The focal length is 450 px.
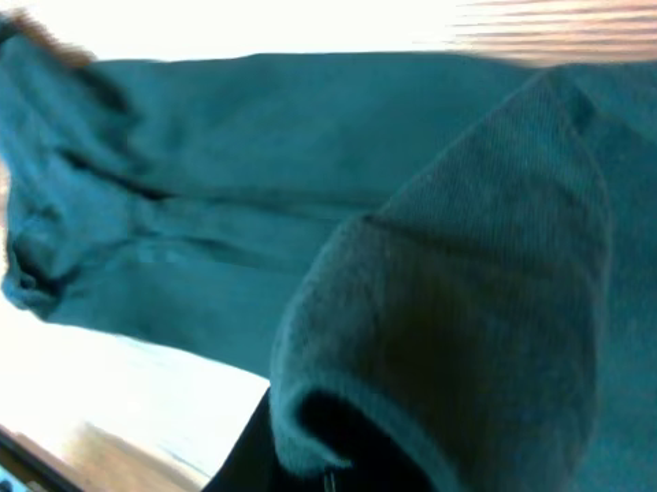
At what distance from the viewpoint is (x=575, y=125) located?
137 mm

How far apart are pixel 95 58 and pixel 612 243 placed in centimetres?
25.6

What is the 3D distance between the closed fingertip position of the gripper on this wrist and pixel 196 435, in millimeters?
224

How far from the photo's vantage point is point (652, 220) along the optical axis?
13.6cm

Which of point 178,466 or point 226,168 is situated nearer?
point 226,168

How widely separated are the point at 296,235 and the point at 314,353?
0.381 ft

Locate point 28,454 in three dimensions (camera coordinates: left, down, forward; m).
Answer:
(0.309, 0.215, 0.433)

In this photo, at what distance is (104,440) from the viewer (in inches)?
13.67

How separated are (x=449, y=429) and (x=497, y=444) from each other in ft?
0.045

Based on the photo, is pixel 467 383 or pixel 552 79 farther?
pixel 552 79

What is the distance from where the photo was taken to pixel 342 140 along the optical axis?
0.176 metres

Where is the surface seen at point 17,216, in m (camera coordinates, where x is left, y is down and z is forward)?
(0.209, -0.020, 0.282)

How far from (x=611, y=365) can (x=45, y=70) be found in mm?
300

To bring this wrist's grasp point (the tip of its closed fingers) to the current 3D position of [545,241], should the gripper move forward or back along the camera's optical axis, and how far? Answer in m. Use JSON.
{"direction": "forward", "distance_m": 0.038}

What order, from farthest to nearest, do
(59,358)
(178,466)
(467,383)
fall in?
(59,358) > (178,466) > (467,383)

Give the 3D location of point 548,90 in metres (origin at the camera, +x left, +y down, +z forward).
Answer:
(-0.066, -0.047, 0.138)

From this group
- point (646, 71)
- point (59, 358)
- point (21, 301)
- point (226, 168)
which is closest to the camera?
point (646, 71)

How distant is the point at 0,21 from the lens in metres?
0.255

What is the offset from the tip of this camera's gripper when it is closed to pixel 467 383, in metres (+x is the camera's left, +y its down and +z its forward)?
(-0.036, -0.006, 0.001)

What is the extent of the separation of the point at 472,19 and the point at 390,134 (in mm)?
45

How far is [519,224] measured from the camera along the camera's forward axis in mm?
133

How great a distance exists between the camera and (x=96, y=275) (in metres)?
0.265

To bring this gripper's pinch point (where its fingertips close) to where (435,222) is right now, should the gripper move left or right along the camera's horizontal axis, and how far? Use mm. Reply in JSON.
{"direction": "right", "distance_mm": 38}

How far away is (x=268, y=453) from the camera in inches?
2.50

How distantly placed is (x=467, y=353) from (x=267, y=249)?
0.394 feet

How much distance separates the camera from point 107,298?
0.268m

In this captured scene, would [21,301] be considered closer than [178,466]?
Yes
